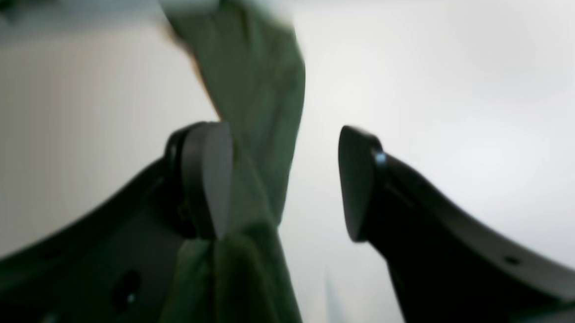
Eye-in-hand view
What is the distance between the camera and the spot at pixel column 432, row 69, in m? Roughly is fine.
0.25 meters
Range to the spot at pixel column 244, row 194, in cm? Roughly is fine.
22 centimeters
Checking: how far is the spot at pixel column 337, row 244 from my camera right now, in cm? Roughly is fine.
22 centimeters
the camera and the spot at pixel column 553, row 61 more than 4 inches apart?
Yep
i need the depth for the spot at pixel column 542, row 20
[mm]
238 millimeters
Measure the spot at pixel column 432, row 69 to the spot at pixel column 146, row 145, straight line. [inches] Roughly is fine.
11 inches
